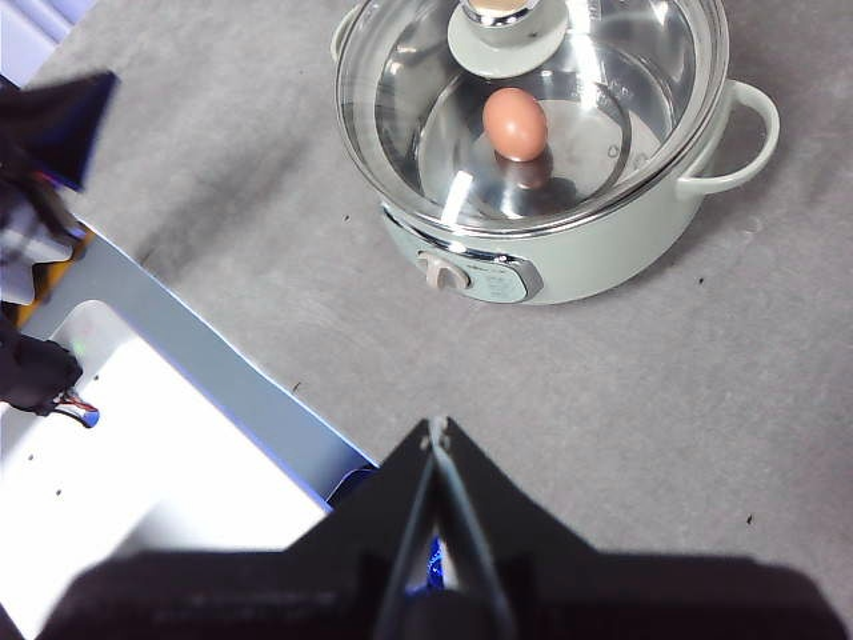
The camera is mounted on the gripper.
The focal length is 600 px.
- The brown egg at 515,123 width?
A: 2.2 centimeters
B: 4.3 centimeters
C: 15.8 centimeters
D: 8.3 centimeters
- B
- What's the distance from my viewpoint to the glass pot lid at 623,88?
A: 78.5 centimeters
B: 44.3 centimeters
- B
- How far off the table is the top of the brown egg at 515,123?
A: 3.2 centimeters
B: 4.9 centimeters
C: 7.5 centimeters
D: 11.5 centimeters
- D
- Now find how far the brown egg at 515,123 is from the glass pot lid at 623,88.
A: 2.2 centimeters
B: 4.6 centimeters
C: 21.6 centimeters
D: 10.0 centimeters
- D
